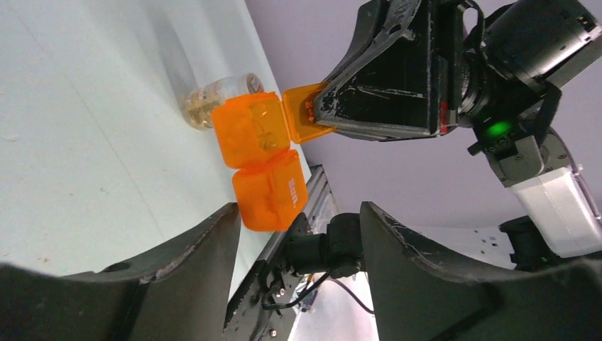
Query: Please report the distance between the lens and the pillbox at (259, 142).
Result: around 0.118 meters
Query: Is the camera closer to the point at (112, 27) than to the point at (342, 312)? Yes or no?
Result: yes
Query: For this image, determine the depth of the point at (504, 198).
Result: around 0.704 meters
